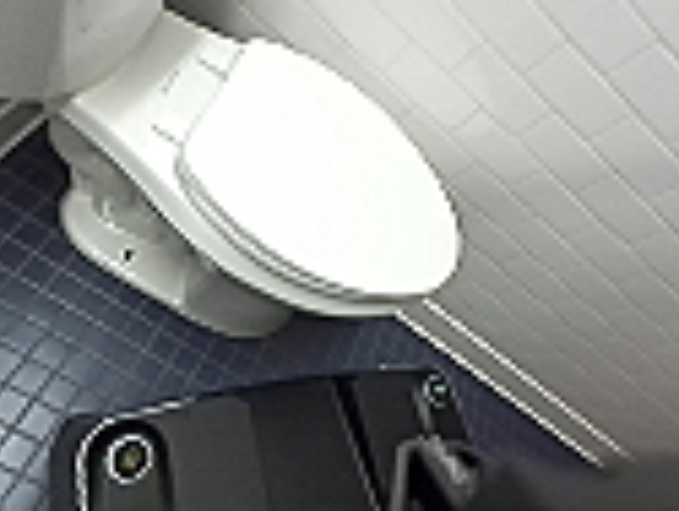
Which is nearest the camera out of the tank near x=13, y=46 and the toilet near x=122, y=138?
the tank
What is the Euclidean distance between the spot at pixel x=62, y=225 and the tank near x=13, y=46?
around 544 millimetres
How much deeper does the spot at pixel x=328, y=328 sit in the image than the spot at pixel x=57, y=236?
around 242 millimetres
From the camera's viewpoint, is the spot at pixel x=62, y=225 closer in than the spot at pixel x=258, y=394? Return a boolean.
false
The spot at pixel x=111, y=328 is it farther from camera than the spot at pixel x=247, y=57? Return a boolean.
true
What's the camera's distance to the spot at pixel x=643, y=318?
around 989 millimetres
